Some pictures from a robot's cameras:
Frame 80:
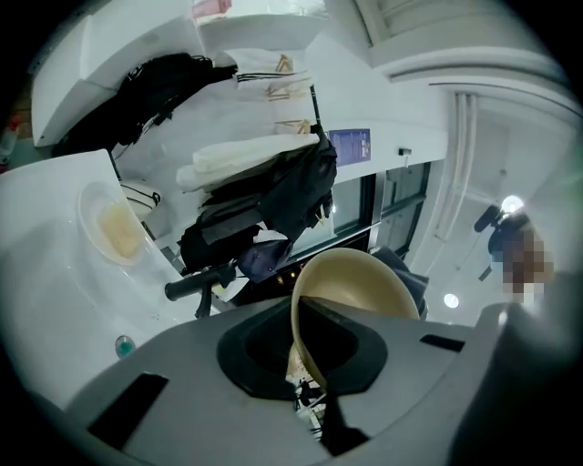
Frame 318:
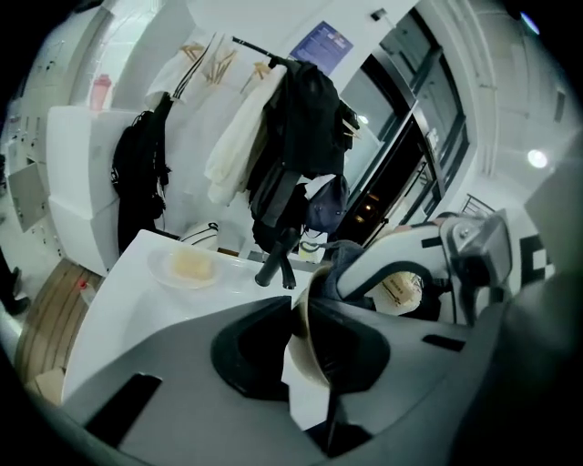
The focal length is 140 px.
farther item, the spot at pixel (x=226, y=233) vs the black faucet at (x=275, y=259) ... spot at pixel (x=226, y=233)
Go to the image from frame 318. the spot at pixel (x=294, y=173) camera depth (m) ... 0.63
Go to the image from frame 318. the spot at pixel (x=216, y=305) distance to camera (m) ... 0.24
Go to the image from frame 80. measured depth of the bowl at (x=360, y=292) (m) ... 0.13
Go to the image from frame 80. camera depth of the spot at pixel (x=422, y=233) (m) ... 2.75
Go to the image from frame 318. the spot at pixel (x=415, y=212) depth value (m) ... 2.22
